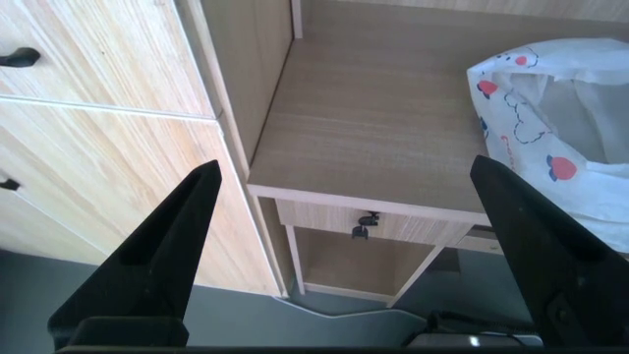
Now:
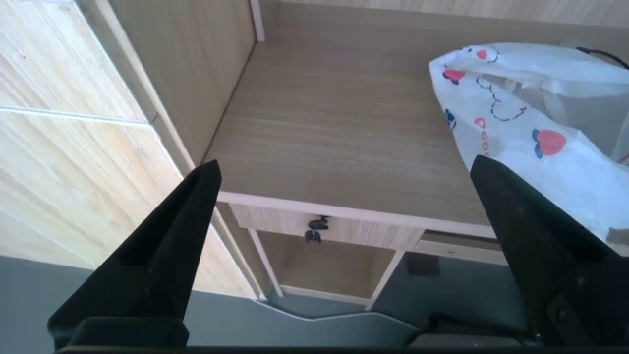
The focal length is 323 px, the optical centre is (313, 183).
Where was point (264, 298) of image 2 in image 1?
[286, 296]
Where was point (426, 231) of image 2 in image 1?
[474, 227]
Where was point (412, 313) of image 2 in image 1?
[434, 310]
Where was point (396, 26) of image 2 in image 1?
[431, 23]
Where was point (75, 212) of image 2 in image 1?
[113, 210]
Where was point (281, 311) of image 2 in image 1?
[302, 308]
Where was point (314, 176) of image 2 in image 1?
[366, 173]
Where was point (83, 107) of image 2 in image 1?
[150, 103]
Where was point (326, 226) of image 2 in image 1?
[376, 222]
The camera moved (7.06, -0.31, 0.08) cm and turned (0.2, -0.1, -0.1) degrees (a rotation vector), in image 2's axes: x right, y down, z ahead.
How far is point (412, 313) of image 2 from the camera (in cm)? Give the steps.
Match in image 1: (434, 310)
Lens distortion: small
Corrected for the turn = (434, 310) rotated by (-0.2, 0.1, 0.1) degrees = (435, 312)
Disparity in x = 435 - 412 = 23 px
Pixels from centre = 435 - 313 = 122 px
Depth = (focal length * move right - pixels from centre * move ahead) / disparity = (323 * 7.06 - 122 * 0.08) / 23 = (2280.38 - 9.76) / 23 = 2270.62 / 23 = 98.7 cm
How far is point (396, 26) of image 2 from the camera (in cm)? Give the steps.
Match in image 1: (431, 23)
Lens distortion: small
Corrected for the turn = (431, 23) rotated by (-0.2, 0.1, 0.1) degrees = (432, 25)
Disparity in x = 432 - 396 = 36 px
Pixels from centre = 432 - 313 = 119 px
Depth = (focal length * move right - pixels from centre * move ahead) / disparity = (323 * 7.06 - 119 * 0.08) / 36 = (2280.38 - 9.52) / 36 = 2270.86 / 36 = 63.1 cm
